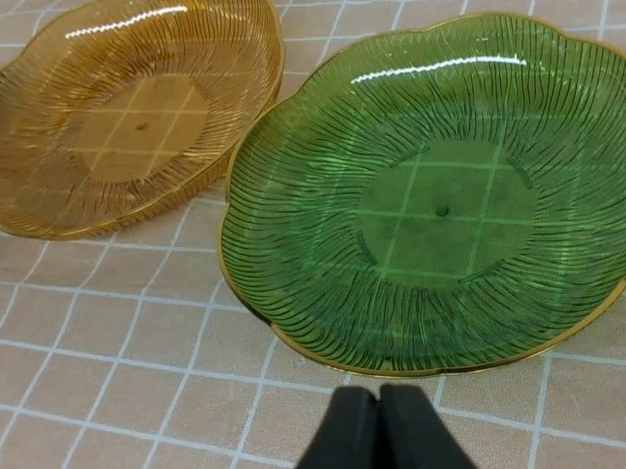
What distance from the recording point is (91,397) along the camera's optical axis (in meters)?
0.43

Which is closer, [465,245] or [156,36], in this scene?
[465,245]

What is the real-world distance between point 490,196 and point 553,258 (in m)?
0.05

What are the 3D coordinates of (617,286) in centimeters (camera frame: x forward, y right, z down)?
(31.2, 12.6, 2.1)

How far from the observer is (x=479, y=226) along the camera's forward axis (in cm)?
38.5

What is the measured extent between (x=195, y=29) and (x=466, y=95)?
234 mm

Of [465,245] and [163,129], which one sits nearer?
[465,245]

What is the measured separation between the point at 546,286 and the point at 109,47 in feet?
1.29

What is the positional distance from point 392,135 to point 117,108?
24.5cm

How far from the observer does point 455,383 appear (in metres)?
0.34

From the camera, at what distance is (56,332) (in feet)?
1.57

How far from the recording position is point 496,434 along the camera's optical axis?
0.32 meters

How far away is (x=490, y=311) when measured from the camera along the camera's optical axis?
0.36 m

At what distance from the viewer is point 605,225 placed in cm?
35.6

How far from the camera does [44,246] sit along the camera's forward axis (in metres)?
0.53

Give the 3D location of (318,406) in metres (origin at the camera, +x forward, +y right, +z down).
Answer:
(0.372, 0.003, 0.084)

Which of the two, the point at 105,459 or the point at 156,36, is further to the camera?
the point at 156,36

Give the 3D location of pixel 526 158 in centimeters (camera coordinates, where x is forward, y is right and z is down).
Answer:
(39.7, 11.2, -4.0)

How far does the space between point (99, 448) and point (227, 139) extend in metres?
0.20

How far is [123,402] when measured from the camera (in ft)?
1.39

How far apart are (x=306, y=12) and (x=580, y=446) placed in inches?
14.44
